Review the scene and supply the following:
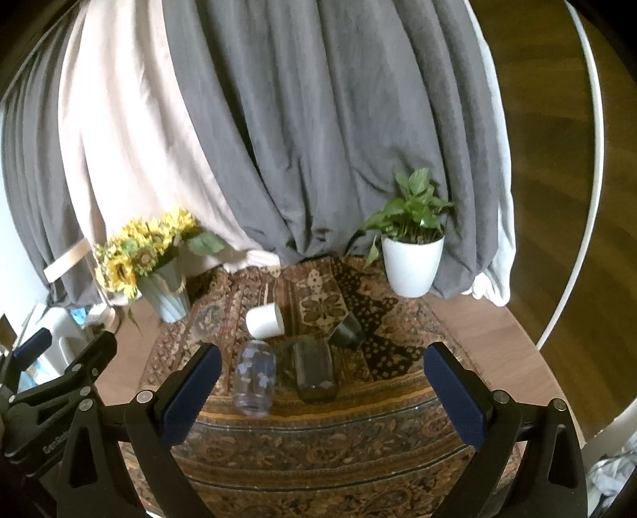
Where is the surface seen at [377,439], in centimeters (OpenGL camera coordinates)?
(8.0, -23.9, -28.7)

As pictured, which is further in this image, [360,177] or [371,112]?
[360,177]

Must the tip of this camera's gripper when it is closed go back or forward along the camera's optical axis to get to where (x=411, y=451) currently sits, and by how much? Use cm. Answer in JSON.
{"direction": "forward", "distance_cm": 13.1}

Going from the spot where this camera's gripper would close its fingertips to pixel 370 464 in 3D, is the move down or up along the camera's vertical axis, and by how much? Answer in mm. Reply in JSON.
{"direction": "down", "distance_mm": 225}

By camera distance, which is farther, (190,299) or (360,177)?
(190,299)

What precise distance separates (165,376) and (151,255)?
0.835ft

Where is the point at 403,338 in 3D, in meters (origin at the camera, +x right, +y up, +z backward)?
(0.158, -0.126, -0.446)

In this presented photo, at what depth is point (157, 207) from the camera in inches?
20.82

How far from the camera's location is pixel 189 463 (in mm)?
255

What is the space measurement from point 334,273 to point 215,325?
1.111 ft

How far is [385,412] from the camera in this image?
32.4cm

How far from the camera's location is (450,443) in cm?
25.4

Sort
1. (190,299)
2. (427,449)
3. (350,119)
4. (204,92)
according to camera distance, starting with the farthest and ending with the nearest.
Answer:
1. (190,299)
2. (350,119)
3. (204,92)
4. (427,449)

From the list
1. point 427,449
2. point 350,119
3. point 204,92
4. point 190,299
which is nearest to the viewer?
point 427,449

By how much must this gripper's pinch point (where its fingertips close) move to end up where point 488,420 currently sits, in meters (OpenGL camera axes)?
(0.052, -0.010, 0.076)

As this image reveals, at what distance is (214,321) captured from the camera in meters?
0.549

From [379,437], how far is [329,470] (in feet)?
0.284

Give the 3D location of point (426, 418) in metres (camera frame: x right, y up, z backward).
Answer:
(0.160, -0.220, -0.300)

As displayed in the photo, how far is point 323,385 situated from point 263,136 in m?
0.481

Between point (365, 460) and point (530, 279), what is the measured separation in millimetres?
464

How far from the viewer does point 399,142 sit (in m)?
0.426

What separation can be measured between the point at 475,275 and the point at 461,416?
0.493 meters

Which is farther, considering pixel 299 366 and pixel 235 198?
pixel 235 198

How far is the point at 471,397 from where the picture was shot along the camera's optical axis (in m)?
0.065

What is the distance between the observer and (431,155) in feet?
1.357

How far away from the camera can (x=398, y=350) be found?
0.423 metres

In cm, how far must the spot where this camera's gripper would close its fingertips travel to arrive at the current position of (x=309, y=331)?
37.6
